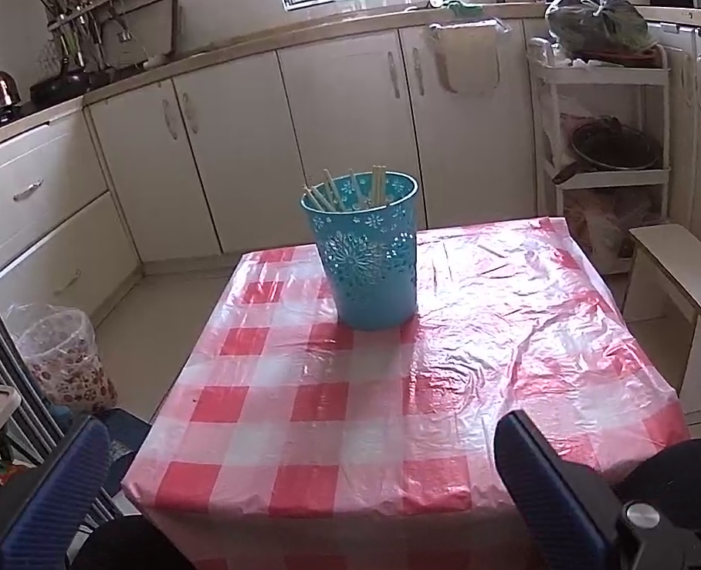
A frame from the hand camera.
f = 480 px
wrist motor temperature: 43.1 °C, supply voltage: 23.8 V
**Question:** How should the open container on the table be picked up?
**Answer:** Keep it upright and grip gently

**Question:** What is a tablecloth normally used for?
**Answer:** It covers a table to protect it from spills and scratches.

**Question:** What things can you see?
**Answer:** A blue container holding thin sticks, a table with a checked cover, white cabinets, a shelf rack, a pan, a stool and a lined trash bin.

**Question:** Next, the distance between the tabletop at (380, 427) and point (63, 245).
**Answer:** 1346 mm

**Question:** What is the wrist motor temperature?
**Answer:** 43.1 °C

